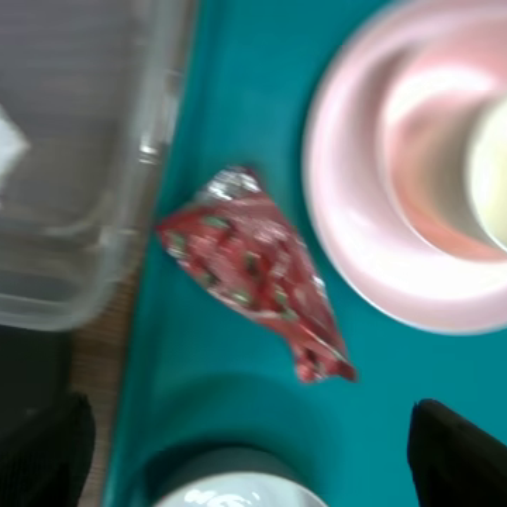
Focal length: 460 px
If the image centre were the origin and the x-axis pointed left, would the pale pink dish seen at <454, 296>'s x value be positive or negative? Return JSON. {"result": "negative"}
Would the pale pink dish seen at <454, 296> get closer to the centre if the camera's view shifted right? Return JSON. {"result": "yes"}
